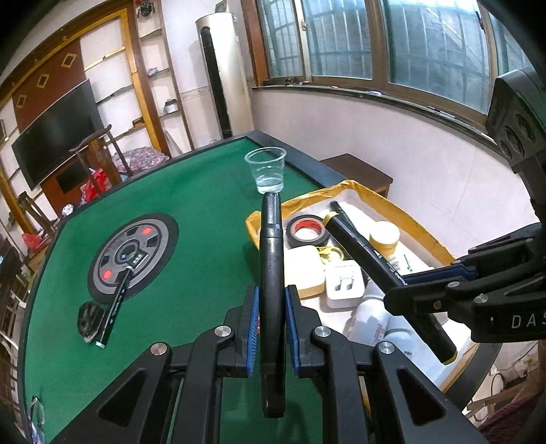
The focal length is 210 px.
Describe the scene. A robot's black gripper is over a green-topped table in a room with large windows. A yellow-edged bin full of assorted items sits on the table near a clear cup. A large dark screen and some chairs are in the background.
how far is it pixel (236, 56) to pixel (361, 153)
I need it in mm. 1431 millimeters.
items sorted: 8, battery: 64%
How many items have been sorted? 8 items
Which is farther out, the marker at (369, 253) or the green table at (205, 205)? The green table.
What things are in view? There is a green table, a yellow-edged bin of assorted items, a clear cup, a round grey and black object, a black gripper, chairs, a screen and windows.
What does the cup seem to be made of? Clear glass or plastic
